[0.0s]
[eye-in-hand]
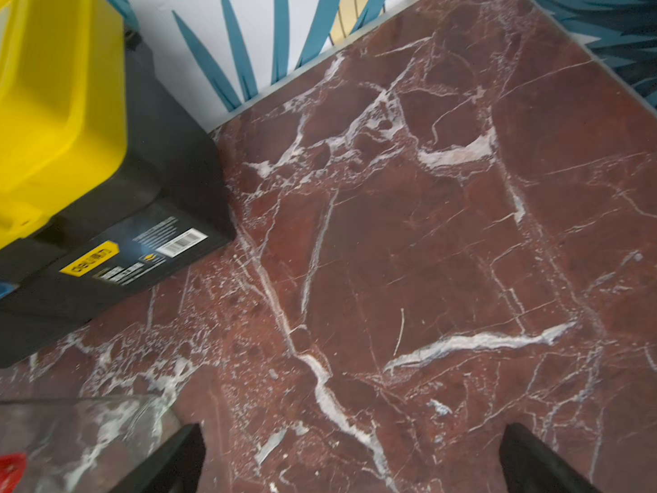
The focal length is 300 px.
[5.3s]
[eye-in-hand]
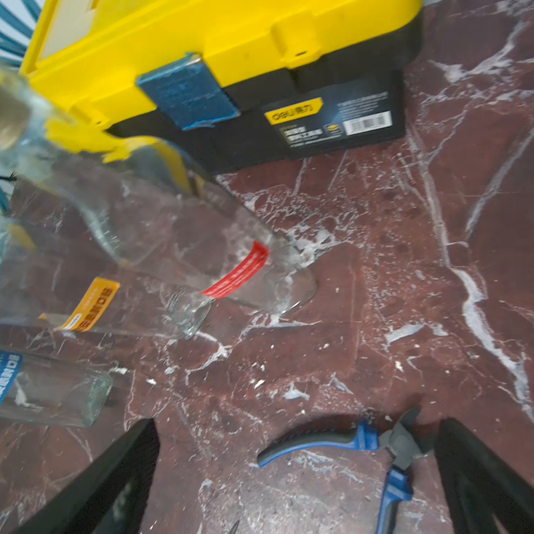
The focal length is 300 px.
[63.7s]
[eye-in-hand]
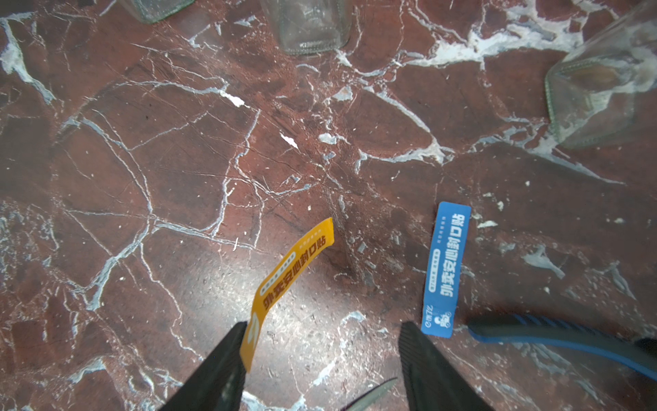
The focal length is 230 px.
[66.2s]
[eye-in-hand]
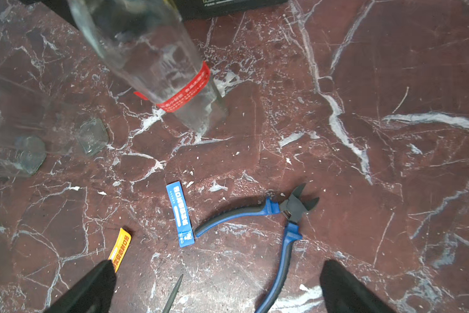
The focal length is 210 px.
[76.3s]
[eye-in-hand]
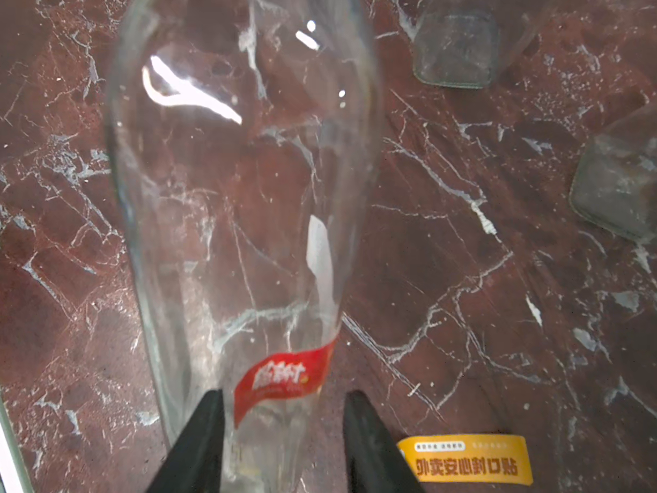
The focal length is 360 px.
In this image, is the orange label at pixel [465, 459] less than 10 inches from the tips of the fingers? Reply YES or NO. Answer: YES
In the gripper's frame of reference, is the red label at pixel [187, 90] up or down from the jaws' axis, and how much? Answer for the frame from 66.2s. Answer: Jog 2.0 inches up.
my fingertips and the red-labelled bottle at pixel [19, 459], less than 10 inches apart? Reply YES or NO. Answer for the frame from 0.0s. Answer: YES
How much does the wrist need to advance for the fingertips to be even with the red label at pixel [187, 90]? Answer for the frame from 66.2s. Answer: About 4.5 inches along the axis.
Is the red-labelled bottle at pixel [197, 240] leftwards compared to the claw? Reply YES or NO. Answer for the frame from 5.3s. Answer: YES
